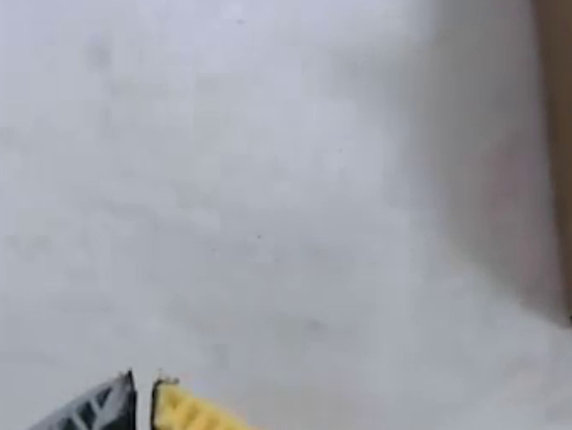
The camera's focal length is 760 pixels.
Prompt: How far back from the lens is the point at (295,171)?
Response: approx. 20 cm

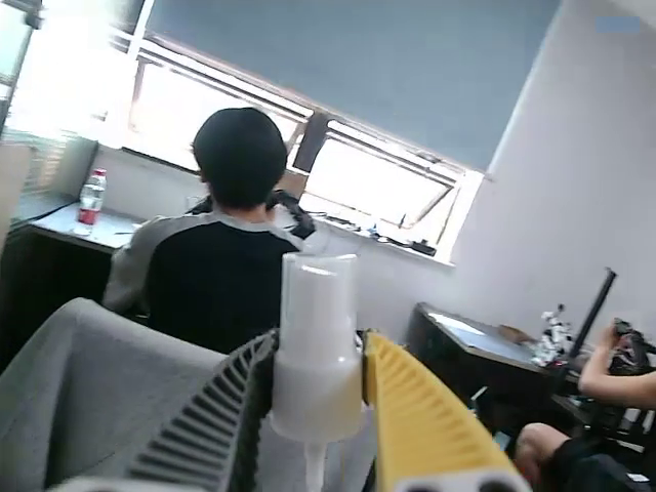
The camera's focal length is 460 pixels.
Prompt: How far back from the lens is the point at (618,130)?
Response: approx. 251 cm

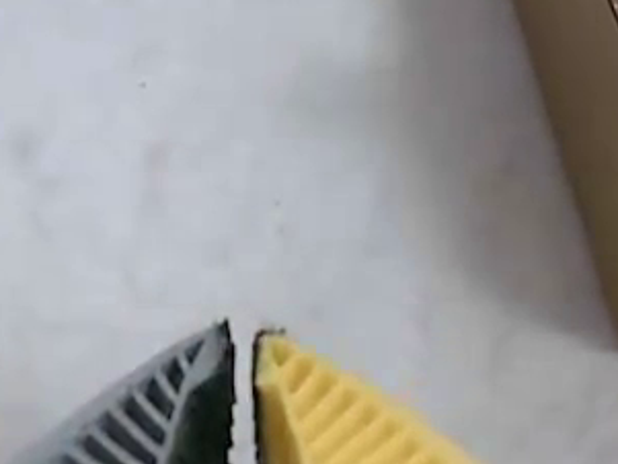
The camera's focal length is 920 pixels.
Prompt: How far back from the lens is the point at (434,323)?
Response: approx. 20 cm

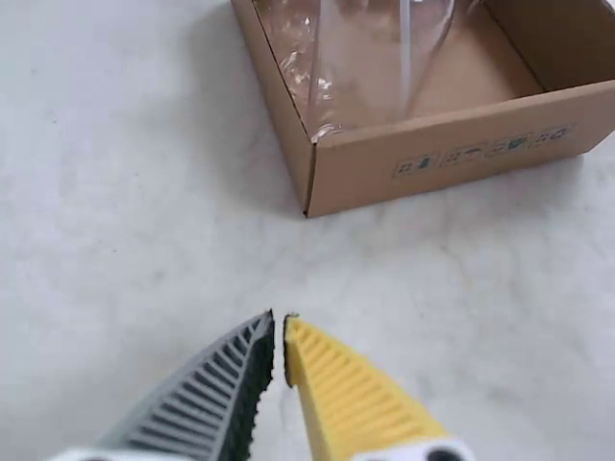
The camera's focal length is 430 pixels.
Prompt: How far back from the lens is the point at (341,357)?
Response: approx. 10 cm

